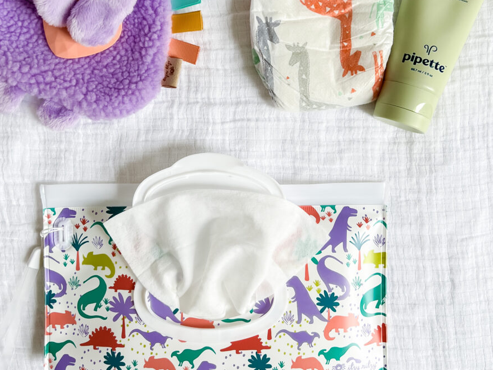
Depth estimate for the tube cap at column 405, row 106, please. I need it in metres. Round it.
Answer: The depth is 0.46 metres.
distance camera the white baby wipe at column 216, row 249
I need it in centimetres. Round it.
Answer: About 46 centimetres.
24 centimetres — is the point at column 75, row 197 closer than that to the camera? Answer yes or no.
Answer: no
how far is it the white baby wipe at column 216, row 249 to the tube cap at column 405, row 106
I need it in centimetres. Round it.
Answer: 17 centimetres or so.
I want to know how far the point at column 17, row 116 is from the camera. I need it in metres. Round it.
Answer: Estimated at 0.49 metres.
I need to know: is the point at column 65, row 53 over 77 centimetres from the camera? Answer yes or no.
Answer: no
